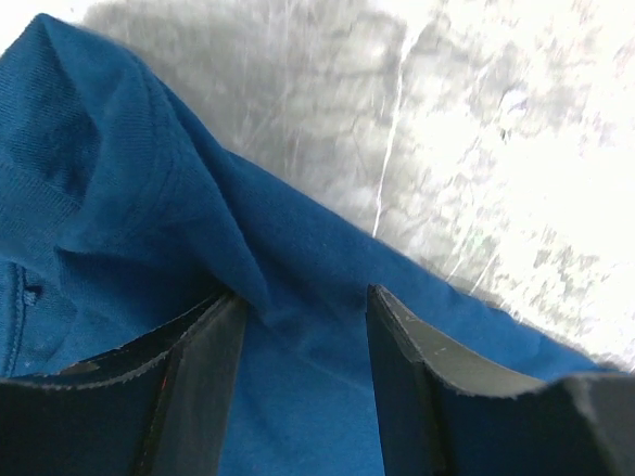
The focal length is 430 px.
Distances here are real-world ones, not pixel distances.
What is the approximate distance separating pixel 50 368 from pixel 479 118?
0.584 ft

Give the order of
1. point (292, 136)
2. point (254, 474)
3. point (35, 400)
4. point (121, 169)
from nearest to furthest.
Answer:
point (35, 400) → point (121, 169) → point (292, 136) → point (254, 474)

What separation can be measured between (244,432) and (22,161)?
5.16 inches

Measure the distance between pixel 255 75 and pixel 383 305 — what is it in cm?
7.9

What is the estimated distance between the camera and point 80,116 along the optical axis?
113mm

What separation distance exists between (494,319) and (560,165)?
3.14 inches

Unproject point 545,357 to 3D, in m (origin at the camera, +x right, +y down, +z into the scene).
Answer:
(0.129, 0.067, 0.236)

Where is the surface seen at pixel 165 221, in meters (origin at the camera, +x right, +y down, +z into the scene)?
(-0.045, -0.005, 0.125)

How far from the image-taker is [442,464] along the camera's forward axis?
0.06 m

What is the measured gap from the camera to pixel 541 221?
20.5 centimetres

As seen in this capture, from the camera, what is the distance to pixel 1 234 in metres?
0.12

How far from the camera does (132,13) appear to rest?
0.366 feet

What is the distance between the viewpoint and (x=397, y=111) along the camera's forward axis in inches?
6.00

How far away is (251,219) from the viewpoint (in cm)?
13.6

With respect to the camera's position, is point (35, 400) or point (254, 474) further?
point (254, 474)

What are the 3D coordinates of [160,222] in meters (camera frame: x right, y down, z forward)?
(-0.046, -0.004, 0.125)

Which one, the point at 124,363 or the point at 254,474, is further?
the point at 254,474

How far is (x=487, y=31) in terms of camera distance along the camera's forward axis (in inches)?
6.07

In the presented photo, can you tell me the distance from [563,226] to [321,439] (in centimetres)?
15.9

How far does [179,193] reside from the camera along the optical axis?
0.12 m

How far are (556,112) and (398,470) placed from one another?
164mm

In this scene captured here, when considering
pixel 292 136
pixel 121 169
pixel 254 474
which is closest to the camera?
pixel 121 169

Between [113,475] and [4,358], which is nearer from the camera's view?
[113,475]
